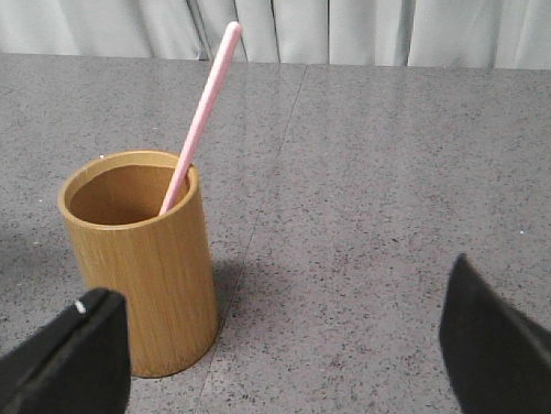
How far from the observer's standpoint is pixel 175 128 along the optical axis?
2.079 ft

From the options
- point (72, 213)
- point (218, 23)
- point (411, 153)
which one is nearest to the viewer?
point (72, 213)

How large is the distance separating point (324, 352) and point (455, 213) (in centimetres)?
19.4

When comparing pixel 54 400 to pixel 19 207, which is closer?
pixel 54 400

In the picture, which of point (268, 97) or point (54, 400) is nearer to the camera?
point (54, 400)

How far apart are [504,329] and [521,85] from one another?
0.67 metres

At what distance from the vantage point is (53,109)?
26.96 inches

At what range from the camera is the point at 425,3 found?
0.69m

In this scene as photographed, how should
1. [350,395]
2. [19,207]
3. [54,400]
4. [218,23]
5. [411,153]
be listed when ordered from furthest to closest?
1. [218,23]
2. [411,153]
3. [19,207]
4. [350,395]
5. [54,400]

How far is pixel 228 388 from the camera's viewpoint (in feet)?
1.19

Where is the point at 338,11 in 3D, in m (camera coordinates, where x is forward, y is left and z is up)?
(0.709, -0.083, 0.259)

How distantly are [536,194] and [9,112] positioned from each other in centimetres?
61.4

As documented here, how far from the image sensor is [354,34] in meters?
0.73

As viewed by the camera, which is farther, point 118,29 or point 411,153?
point 118,29

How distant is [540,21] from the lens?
2.214 feet

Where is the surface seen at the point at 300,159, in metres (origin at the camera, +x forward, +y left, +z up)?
(0.573, -0.027, 0.051)

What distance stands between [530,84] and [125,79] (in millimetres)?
534

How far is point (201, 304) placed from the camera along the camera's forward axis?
0.36m

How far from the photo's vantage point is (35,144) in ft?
2.03

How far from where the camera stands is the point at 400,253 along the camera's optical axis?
17.92 inches

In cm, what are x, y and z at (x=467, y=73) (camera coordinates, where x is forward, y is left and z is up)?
(71.5, -25.5, 17.7)

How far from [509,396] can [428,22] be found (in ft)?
2.25

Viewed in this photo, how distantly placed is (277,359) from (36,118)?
0.47m
